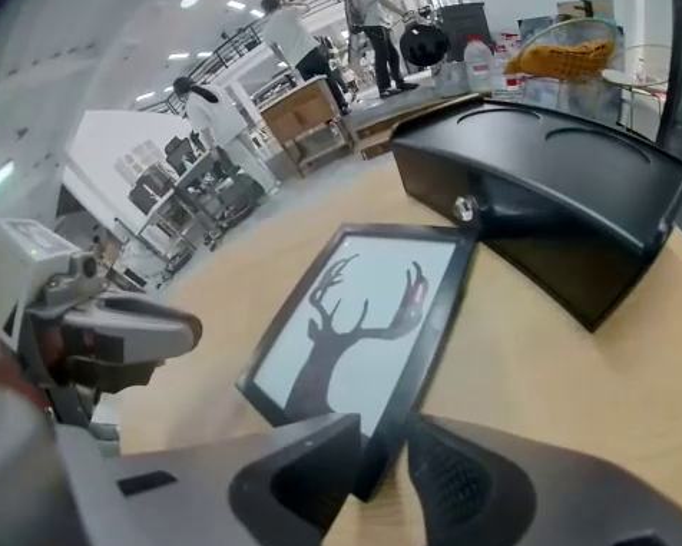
distance camera the spot at pixel <211, 172>
Use centimeters. Number only. -> 231
Now determine: the spot at pixel <421, 201> or the spot at pixel <333, 208>, which is farther from the camera? -> spot at pixel <333, 208>
Is distance camera to the spot at pixel <310, 197> smaller than 80 centimetres? True or false? -> False.
What's the distance from my viewpoint to the spot at pixel <219, 244> (centimeters)? Number only. -> 217
Where along the depth axis is the spot at pixel <228, 172>, counting from the camera (centimeters)? Number only. -> 228
